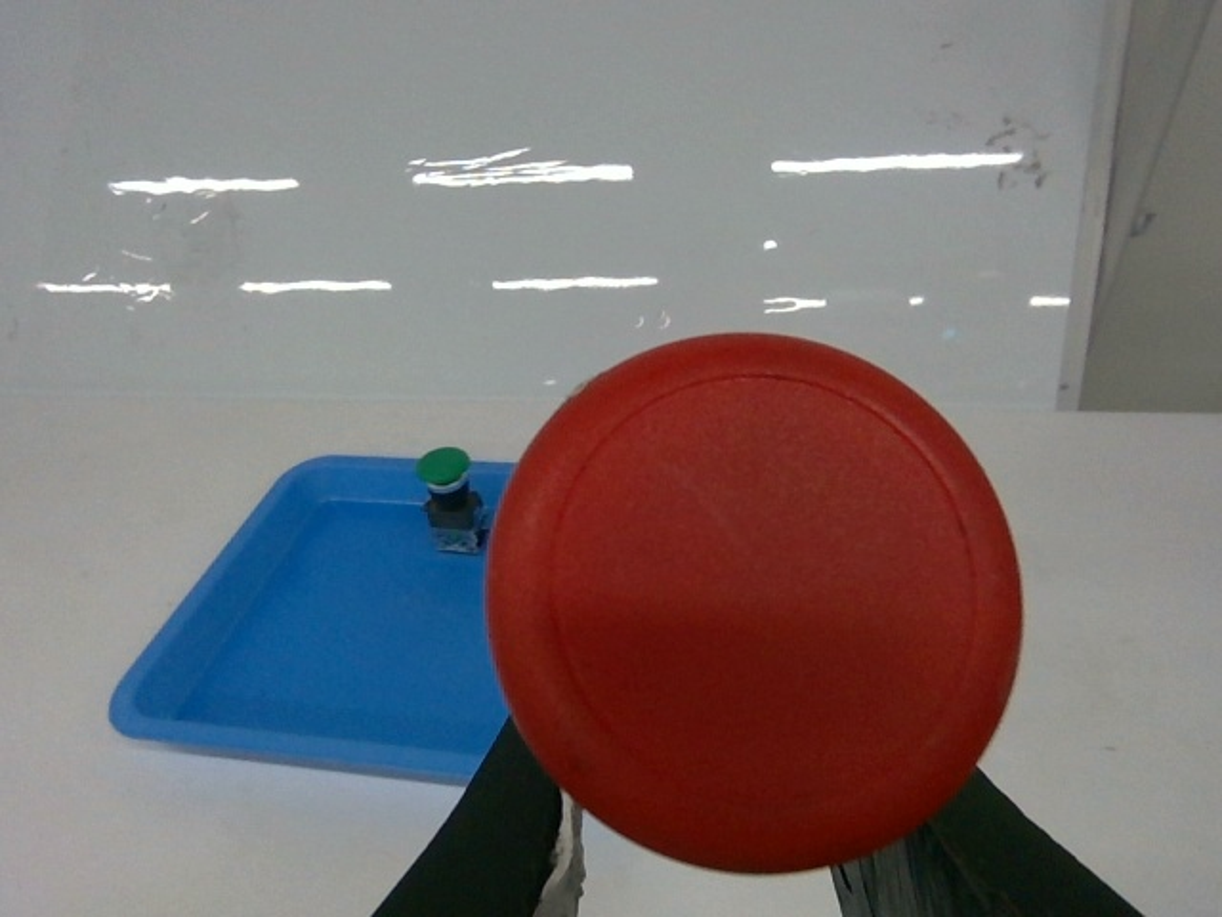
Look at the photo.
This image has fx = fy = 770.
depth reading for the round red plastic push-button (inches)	2.4
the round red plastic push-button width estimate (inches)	1.7
